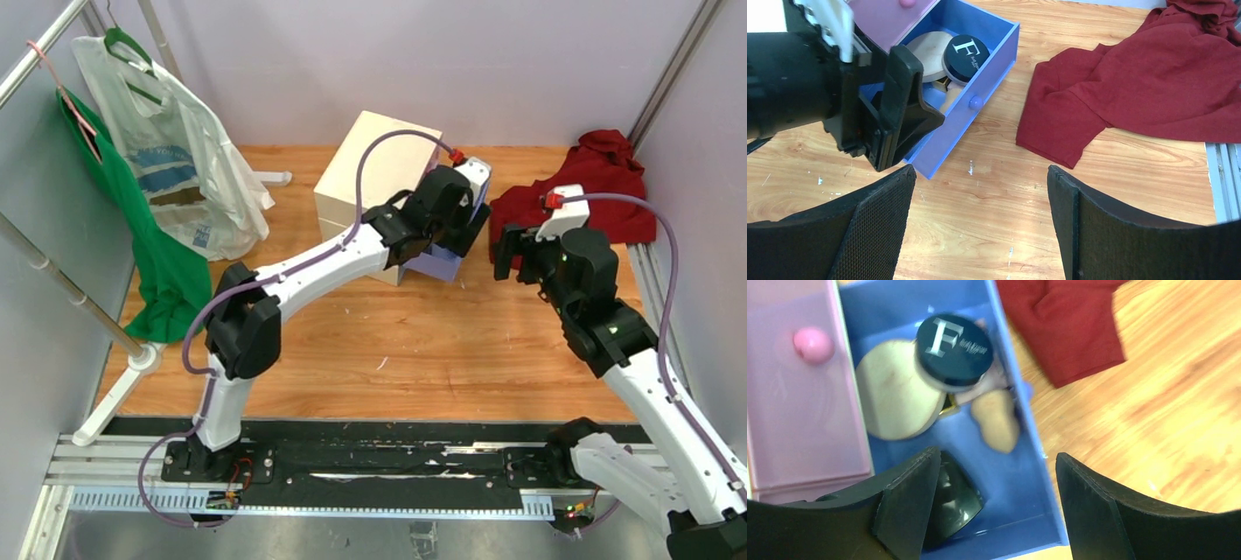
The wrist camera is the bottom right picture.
**Could you tell me whether the beige sponge at (997, 420) would fit into a gap 0.8 inches wide? Write 1 for yes and 0 for no.**
0

**What is the real-world size of the beige sponge at (997, 420) at its longest?**
Around 2.1 inches

**Work out how far the round navy compact at (954, 350) is from the camera's viewpoint.**
Around 7.8 inches

